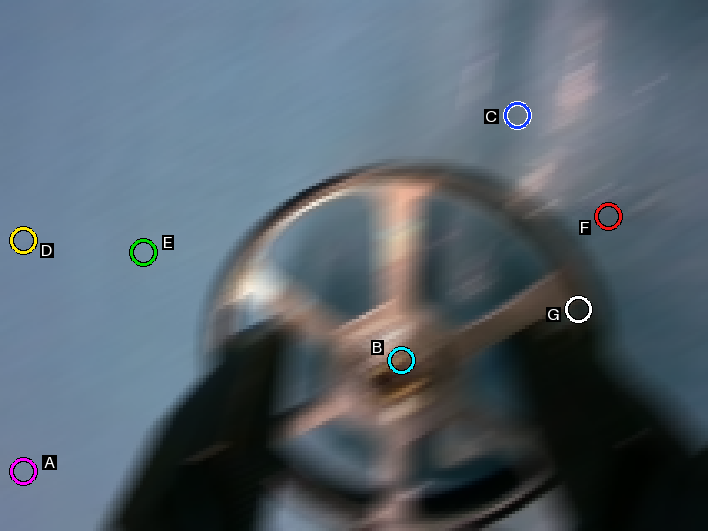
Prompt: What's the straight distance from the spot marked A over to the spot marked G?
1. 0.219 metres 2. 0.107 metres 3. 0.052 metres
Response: 1.

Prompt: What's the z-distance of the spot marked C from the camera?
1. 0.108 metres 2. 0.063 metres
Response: 1.

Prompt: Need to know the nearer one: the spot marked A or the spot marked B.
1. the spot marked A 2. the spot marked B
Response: 2.

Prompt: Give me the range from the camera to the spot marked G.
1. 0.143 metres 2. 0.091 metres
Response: 2.

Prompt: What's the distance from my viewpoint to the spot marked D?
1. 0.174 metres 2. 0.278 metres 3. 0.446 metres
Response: 1.

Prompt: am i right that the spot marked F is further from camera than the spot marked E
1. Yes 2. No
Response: 2.

